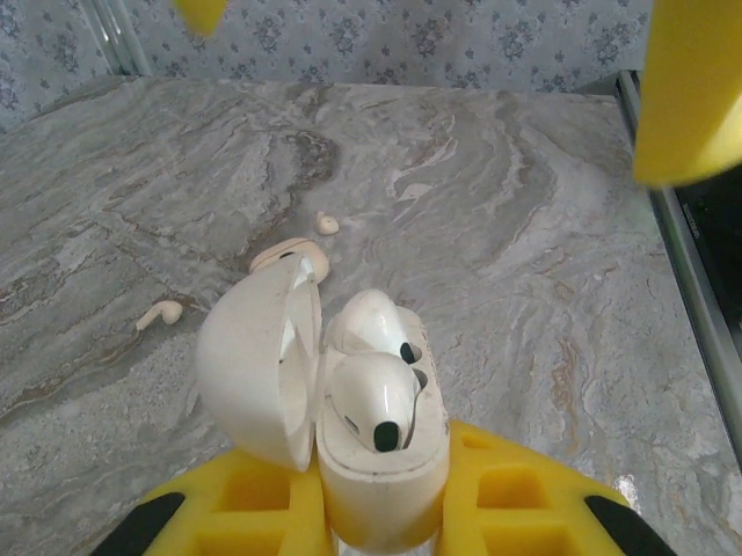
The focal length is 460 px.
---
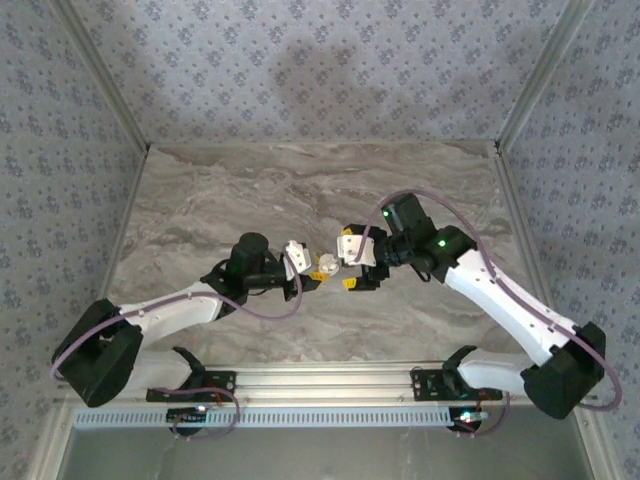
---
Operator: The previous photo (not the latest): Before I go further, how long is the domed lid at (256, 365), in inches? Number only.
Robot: 1.1
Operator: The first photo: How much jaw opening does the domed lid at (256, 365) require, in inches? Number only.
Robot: 0.7
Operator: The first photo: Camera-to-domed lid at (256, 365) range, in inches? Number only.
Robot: 2.3
